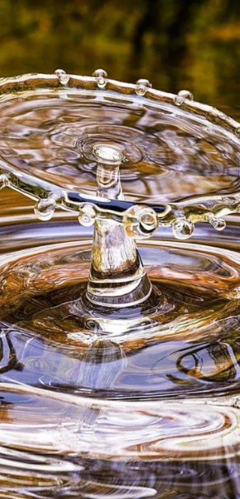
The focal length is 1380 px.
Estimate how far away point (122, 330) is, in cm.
21.3
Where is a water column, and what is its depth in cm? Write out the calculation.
Location: (114, 244)
Endpoints: (105, 144), (119, 306)
Apparent span = √((119 - 105)² + (306 - 144)²) = 163 px
Real span ≈ 2.6 cm
Depth = focal length × real span / apparent span = 1380 × 2.6 / 163 = 22.0 cm
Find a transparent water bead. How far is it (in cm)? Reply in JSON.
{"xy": [140, 222], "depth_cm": 18.9}
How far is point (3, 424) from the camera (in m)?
0.183
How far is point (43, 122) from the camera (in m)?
0.222
